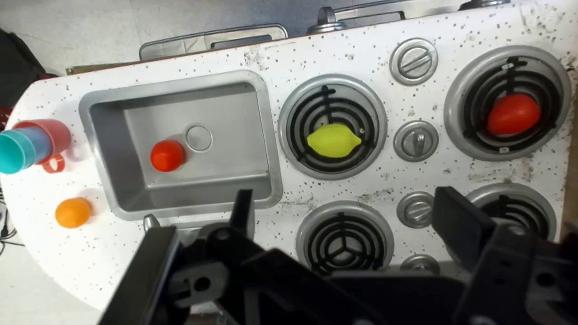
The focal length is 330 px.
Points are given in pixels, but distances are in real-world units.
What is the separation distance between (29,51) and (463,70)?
115.6 centimetres

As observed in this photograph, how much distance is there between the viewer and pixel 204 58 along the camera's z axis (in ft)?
1.315

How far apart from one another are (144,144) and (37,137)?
0.464 ft

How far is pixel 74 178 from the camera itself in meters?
0.473

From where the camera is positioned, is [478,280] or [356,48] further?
[356,48]

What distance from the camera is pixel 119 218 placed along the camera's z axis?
1.581 ft

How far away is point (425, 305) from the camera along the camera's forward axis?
82mm

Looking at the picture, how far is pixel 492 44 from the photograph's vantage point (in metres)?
0.368

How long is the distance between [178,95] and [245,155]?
5.18 inches

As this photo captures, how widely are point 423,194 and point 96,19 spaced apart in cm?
98.8

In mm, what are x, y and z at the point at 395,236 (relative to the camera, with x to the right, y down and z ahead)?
(144, 100, 448)

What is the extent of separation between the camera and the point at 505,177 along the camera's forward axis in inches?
16.12

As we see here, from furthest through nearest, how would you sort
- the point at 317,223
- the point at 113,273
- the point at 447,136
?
the point at 113,273 > the point at 317,223 > the point at 447,136

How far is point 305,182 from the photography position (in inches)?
17.32

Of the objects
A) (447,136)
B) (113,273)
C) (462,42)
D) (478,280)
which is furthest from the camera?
(113,273)

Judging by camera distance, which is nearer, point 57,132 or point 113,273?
point 57,132

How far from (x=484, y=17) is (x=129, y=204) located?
1.699 ft

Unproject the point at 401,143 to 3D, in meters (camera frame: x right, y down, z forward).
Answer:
(0.138, -0.024, 0.404)

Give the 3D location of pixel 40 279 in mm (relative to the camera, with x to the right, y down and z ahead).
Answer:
(-935, 440, 1250)

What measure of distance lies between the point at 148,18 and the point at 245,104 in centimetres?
63.7

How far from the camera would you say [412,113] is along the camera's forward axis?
1.301ft

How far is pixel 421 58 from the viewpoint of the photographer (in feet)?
1.212
